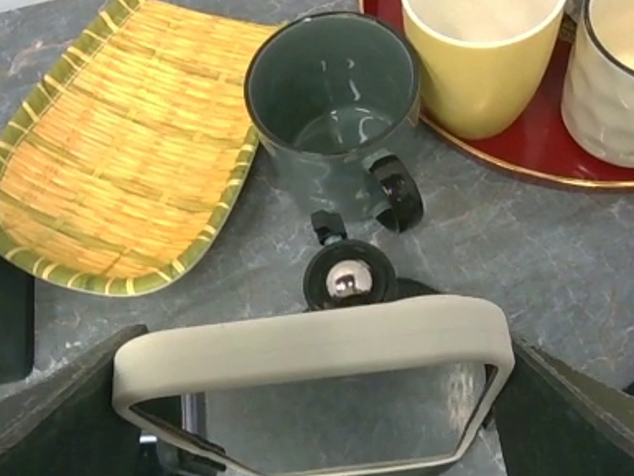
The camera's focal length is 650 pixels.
Prompt: Estimate the distance between the camera and the spot at pixel (537, 315). No need to be exact. Use a full sentence.
Response: Looking through the camera, the spot at pixel (537, 315) is about 35 centimetres away.

Prompt: Which object has the greater depth, the spot at pixel (629, 297) or the phone at (315, 346)? Use a full sentence.
Response: Of the spot at pixel (629, 297) and the phone at (315, 346), the one sitting further away is the spot at pixel (629, 297).

Prompt: dist the spot at pixel (468, 320) to the phone at (315, 346)? No need to be exact. Use a full sentence.
Response: The estimated distance from the phone at (315, 346) to the spot at pixel (468, 320) is 3 centimetres.

Prompt: From this vantage point, how far off is the spot at pixel (468, 320)? No need to be exact. Use a full sentence.
Response: The depth at the spot at pixel (468, 320) is 11 centimetres.

Prompt: Estimate depth: the spot at pixel (524, 142). No need to be exact. Use a full sentence.
Response: From the lens, the spot at pixel (524, 142) is about 39 centimetres away.

Prompt: Could you work out the distance between the spot at pixel (629, 297) and the spot at pixel (404, 389)? No need to be exact. Use a full sentence.
Response: As the crow flies, the spot at pixel (629, 297) to the spot at pixel (404, 389) is 26 centimetres.

